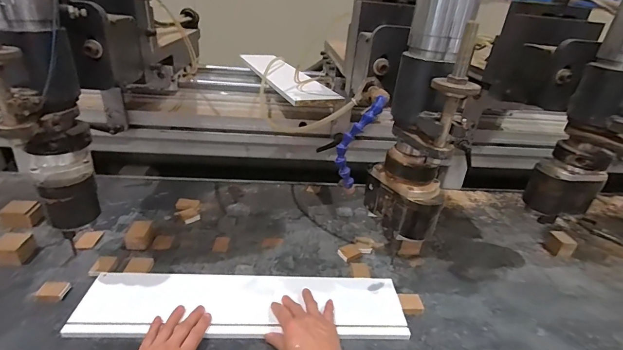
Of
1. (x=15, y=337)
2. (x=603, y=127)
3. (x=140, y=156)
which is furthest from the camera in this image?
(x=140, y=156)

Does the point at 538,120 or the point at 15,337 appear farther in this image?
the point at 538,120

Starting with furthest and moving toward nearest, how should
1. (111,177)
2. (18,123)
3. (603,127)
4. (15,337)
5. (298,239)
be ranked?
(111,177) > (298,239) > (603,127) > (15,337) > (18,123)

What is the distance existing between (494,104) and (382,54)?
49.9 centimetres

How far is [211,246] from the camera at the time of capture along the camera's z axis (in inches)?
27.14

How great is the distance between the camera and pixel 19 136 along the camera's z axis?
0.415 metres

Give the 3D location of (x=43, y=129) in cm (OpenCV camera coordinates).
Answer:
(-36.1, -6.1, 45.5)

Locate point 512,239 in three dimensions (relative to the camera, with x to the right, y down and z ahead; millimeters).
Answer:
(469, 152, 790)

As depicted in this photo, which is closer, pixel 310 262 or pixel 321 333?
pixel 321 333

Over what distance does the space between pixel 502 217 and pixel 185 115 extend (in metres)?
0.837

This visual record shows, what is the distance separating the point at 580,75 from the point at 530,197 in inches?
8.86

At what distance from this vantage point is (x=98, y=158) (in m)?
1.010

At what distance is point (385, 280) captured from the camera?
62.3cm

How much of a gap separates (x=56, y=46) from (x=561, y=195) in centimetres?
81.7

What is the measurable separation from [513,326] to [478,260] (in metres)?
0.156

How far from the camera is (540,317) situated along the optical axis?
0.596 meters

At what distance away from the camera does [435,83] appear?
420mm

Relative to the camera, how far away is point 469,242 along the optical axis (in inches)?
29.88

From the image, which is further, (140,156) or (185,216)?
(140,156)

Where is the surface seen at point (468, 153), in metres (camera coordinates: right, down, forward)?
(0.403, -0.055, 0.865)

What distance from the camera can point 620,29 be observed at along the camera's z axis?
1.681 feet

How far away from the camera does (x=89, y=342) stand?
0.486 meters

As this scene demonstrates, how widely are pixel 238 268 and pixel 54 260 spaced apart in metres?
0.347
